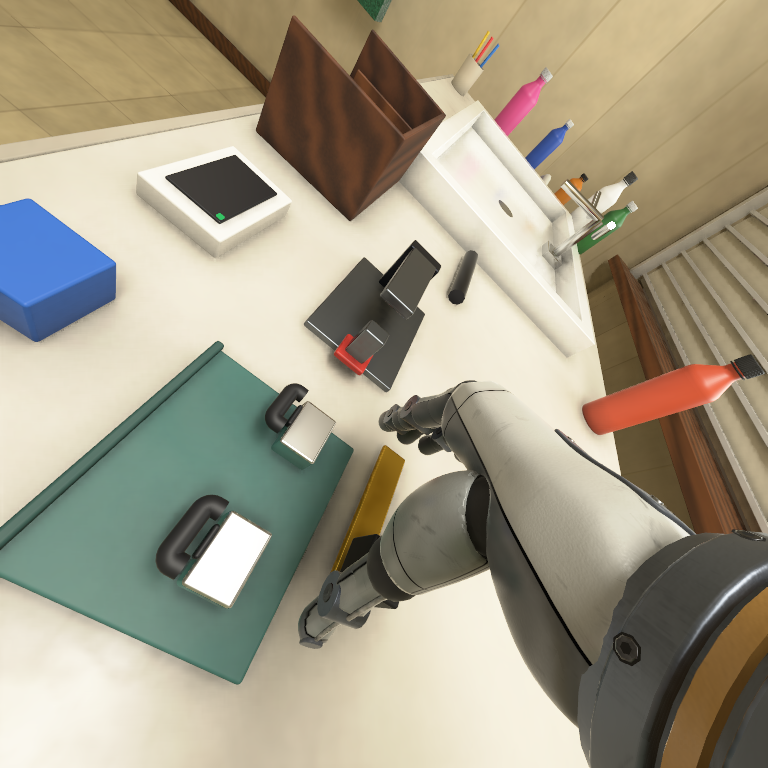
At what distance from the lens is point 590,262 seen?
2026mm

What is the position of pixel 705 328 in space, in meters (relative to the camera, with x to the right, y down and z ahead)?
(1.314, -0.227, 1.341)

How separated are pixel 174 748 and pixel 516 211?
1093mm

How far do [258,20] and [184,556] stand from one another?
2680mm

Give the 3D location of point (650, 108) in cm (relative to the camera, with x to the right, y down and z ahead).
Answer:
(123.7, -127.9, 152.3)

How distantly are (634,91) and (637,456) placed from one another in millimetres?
1649

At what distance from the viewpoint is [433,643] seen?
238mm

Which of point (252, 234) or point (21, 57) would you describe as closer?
point (252, 234)

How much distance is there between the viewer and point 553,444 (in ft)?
0.305

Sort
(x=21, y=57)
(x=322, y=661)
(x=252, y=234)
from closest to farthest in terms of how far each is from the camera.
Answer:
1. (x=322, y=661)
2. (x=252, y=234)
3. (x=21, y=57)

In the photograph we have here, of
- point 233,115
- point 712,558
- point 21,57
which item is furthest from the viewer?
point 21,57

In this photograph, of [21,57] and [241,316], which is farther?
[21,57]

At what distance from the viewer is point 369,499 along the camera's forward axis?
0.251 m

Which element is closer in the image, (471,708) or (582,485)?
(582,485)

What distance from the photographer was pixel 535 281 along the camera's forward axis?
579 millimetres

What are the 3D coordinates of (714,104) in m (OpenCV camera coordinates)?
(1.464, -1.238, 1.453)

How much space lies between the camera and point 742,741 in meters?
0.038

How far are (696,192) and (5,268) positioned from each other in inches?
98.06

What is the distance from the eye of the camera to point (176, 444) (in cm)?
18.0

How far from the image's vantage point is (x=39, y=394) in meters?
0.170

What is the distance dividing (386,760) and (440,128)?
836 mm

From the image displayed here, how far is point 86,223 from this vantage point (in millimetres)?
220

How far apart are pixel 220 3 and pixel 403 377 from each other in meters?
2.667
